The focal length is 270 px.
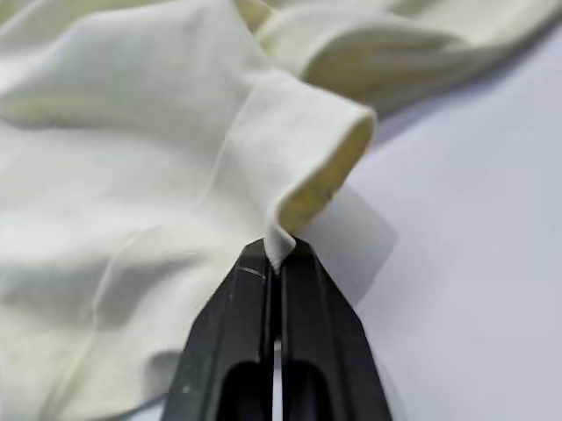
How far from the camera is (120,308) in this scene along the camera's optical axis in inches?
4.05

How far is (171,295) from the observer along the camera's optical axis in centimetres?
9.5

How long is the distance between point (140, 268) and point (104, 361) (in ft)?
0.132

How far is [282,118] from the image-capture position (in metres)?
0.082

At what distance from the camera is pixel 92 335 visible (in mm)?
108

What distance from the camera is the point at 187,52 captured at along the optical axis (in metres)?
0.098

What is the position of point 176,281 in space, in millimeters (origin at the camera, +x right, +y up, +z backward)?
(-38, -20, -96)

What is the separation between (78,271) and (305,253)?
0.304ft

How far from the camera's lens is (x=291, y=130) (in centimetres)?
8.0

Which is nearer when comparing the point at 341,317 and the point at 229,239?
the point at 341,317

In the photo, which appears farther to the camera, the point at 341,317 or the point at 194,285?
the point at 194,285

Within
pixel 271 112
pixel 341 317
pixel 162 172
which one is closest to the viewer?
pixel 341 317

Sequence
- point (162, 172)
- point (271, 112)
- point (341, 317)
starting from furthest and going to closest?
point (162, 172), point (271, 112), point (341, 317)

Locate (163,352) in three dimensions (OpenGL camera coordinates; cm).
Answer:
(-3.9, -4.2, -8.8)

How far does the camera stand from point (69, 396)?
101 millimetres

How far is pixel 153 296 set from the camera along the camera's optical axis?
0.098 metres

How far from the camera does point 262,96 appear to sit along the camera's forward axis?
3.45 inches

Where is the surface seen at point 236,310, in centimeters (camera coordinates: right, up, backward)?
(-1.0, -2.0, -6.2)

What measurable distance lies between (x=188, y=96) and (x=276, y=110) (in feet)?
0.132

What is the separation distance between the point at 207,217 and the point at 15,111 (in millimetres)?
131

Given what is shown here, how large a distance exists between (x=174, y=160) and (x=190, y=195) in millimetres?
17

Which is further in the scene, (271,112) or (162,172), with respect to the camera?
(162,172)

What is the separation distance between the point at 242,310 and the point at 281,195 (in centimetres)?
3.3
